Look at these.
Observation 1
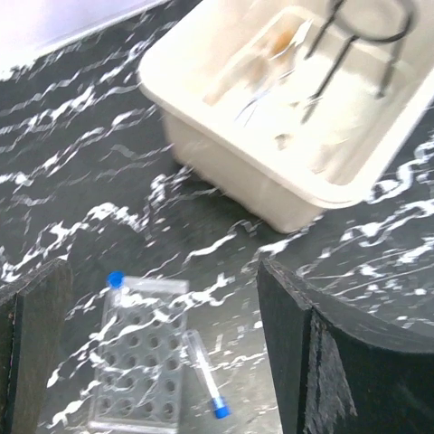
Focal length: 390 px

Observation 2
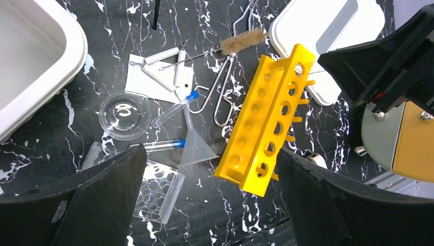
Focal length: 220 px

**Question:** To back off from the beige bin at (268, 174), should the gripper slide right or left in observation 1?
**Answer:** Left.

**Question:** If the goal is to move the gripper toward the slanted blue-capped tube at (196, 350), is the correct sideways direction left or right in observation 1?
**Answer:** Right.

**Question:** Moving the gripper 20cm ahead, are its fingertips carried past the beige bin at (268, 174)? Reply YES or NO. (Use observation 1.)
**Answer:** YES.

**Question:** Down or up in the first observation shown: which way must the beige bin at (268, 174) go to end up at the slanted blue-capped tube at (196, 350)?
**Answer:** Down.

